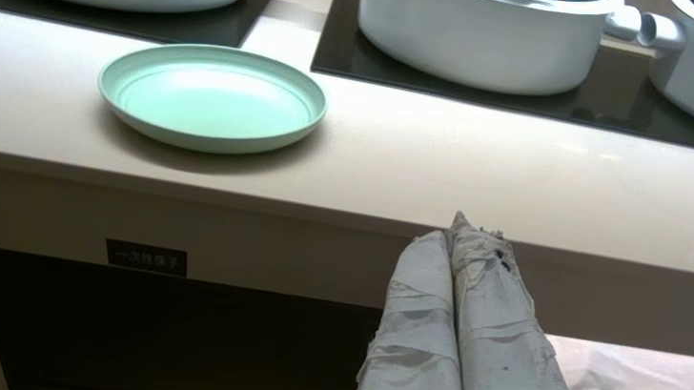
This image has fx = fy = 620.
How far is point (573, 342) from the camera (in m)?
0.85
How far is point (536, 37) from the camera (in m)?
0.70
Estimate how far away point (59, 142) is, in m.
0.49
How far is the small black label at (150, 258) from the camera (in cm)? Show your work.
True span ≈ 7.0 cm
Opposite edges: (107, 252), (188, 265)
Span in the image = √((188 − 107)² + (265 − 252)²) = 82 px
Distance from the camera = focal length × true span ÷ span in the image = 620 × 7.0 ÷ 82 = 52.9 cm
